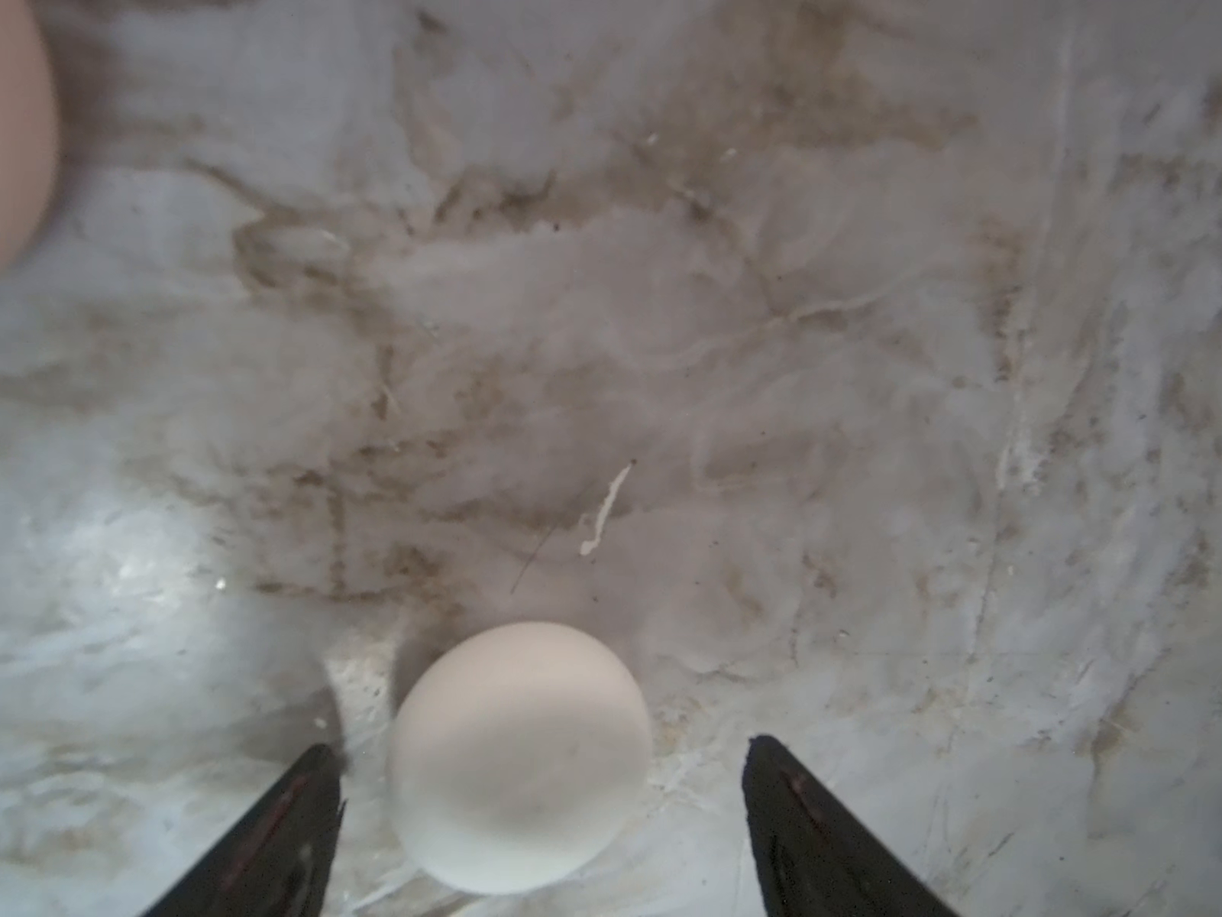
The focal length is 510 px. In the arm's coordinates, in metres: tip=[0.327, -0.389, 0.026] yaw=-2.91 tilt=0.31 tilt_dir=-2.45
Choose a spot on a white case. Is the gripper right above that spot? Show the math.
White case: pixel (519, 801)
Where the gripper would land: (534, 782)
Gap right in the picture ~ -0.004 m
Gap up in the picture ~ 0.003 m
Picture right, in the arm's axes = (cos(yaw), sin(yaw)) = (cos(-2.91), sin(-2.91)) = (-0.973, -0.230)
Picture up, in the arm's axes = (-sin(yaw), cos(yaw)) = (0.230, -0.973)
Move = gap right * picture right + gap up * picture up = -0.004 * (-0.973, -0.230) + 0.003 * (0.230, -0.973) = (0.005, -0.002) m
Goal = tip + move = (0.327, -0.389) + (0.005, -0.002) = (0.332, -0.391) m
Length of the move = sqrt(0.005**2 + (-0.002)**2) = 0.005 m
Lined up (within 0.02 m)? 0.005 < 0.02, so yes
